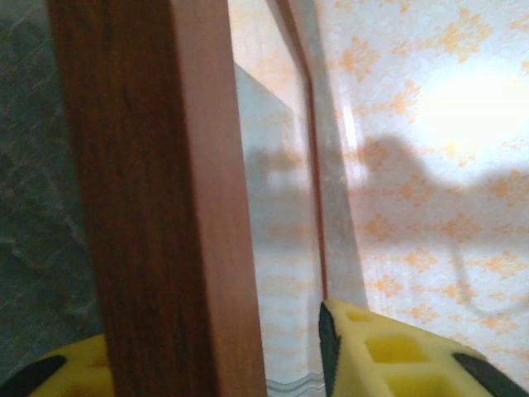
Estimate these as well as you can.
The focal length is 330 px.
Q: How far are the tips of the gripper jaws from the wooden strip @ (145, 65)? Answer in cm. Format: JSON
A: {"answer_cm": 7.4}
